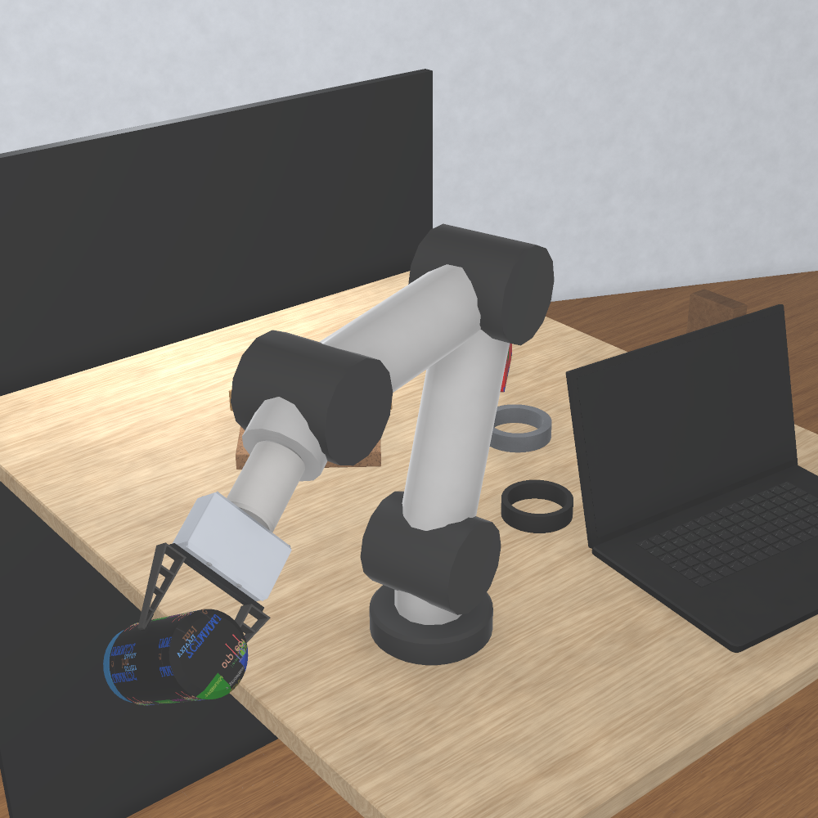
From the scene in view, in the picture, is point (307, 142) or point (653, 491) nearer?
point (653, 491)

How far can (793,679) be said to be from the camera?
1426 millimetres

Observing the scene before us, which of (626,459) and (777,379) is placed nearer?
(626,459)

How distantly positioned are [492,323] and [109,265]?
91.5 cm

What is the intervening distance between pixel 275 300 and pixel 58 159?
479mm

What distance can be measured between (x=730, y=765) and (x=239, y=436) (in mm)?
1321

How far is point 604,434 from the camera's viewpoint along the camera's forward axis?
161.1 cm

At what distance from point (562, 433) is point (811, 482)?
348 millimetres

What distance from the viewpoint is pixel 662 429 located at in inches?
65.37

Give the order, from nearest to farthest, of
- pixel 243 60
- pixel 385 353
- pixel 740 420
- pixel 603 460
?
pixel 385 353, pixel 603 460, pixel 740 420, pixel 243 60

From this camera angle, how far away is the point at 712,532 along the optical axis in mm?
1650

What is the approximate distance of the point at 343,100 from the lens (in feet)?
7.338

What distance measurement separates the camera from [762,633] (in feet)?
4.823

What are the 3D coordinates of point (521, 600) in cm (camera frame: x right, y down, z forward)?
(13.0, 22.1, 154.8)

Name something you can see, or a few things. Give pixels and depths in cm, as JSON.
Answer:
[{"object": "jar", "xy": [177, 658], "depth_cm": 105.9}]

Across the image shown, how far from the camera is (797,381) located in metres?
4.113

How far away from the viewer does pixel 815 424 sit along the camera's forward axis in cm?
386.6

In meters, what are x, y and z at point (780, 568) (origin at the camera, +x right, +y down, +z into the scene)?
(0.437, 0.188, 1.580)
